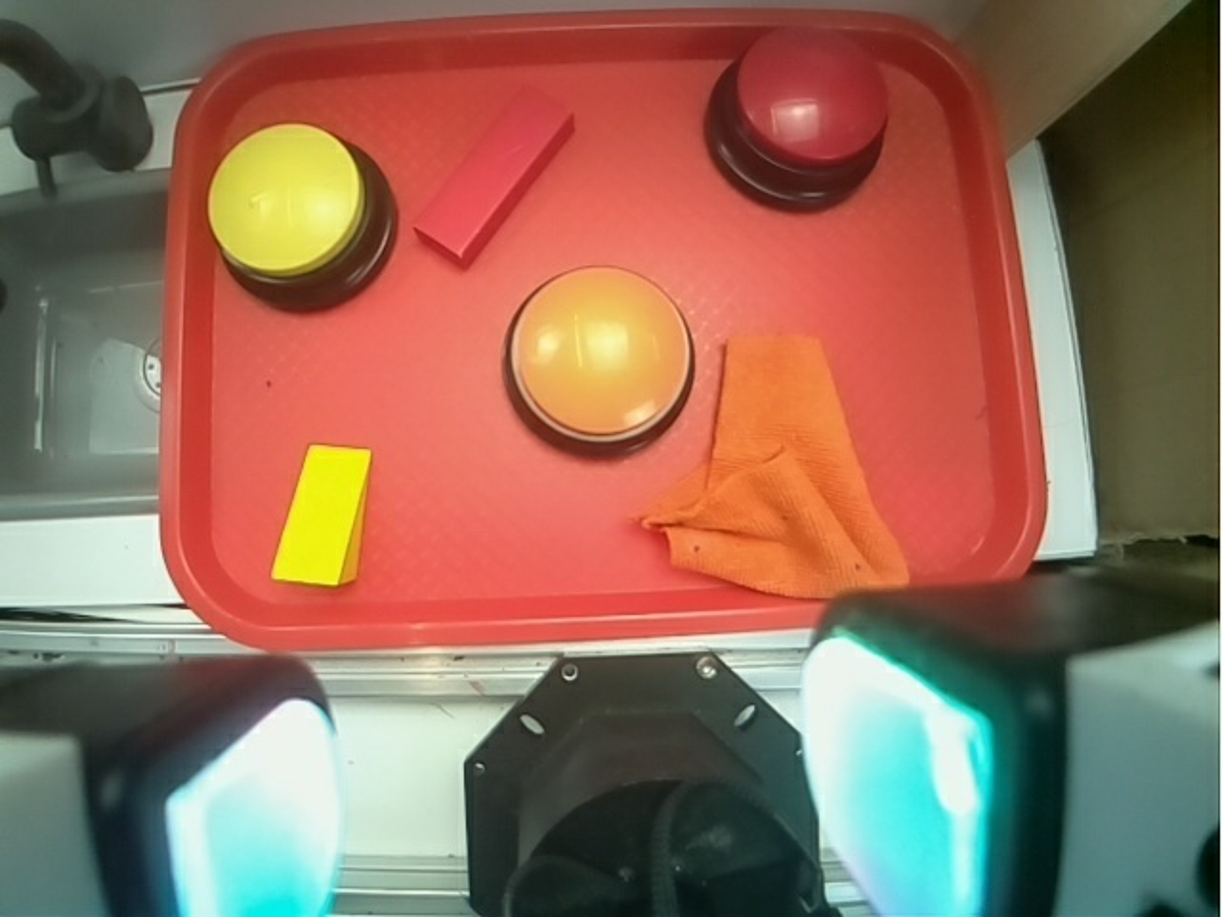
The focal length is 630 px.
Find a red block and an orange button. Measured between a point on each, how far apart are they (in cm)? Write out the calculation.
Red block: at (493, 178), depth ≈ 29.2 cm
Orange button: at (598, 350), depth ≈ 27.6 cm
Offset across the image ≈ 9.7 cm
Depth offset = 29.2 − 27.6 = 1.6 cm
Straight-line distance = √(offset across the image² + depth offset²) = √(9.7² + 1.6²) = 9.8 cm
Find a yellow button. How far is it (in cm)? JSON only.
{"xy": [291, 199], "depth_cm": 27.1}
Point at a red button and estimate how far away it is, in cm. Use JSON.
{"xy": [806, 100], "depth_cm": 27.8}
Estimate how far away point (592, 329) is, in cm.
27.7
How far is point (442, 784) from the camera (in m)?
0.286
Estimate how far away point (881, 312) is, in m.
0.306
